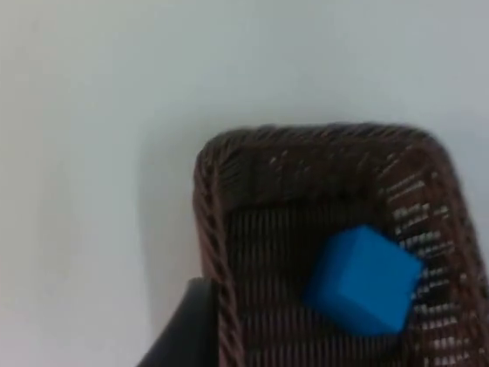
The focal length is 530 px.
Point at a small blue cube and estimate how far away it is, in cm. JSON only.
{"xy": [363, 280], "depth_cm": 33.2}
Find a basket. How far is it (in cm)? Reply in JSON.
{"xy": [278, 188], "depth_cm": 39.1}
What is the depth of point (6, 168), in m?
0.35
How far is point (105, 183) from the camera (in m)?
0.37
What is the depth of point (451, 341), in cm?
36.9
